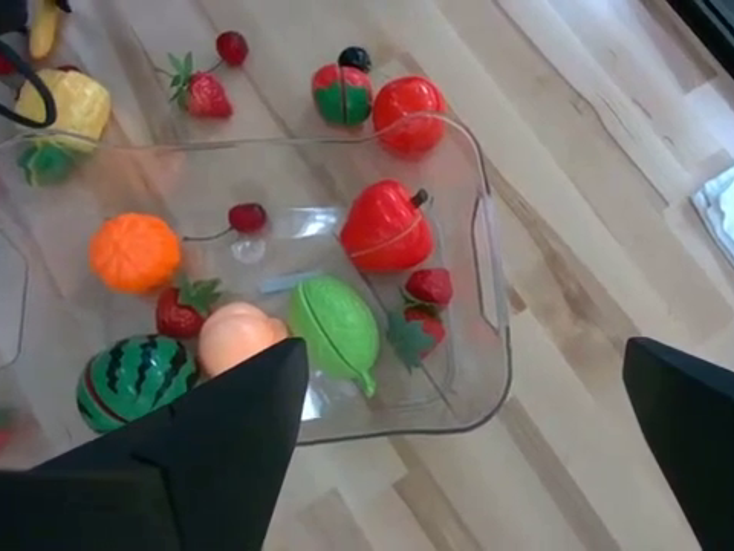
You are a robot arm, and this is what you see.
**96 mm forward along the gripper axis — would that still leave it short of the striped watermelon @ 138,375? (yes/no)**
yes

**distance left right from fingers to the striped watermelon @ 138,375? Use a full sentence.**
Taken left-right from the claw, the striped watermelon @ 138,375 is located 17.0 cm left.

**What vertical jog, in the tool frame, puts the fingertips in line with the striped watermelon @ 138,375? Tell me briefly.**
Shift 8.9 cm down.

